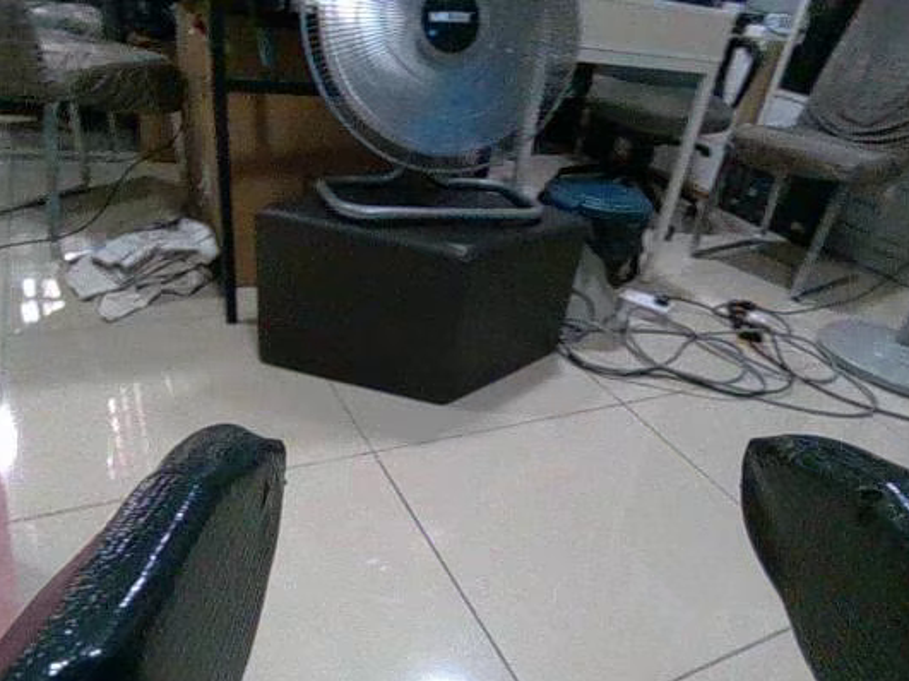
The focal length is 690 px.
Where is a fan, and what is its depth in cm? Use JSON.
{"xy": [437, 60], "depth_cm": 106.2}
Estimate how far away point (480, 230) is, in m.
1.14
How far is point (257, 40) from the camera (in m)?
1.19
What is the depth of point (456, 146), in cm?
112.3
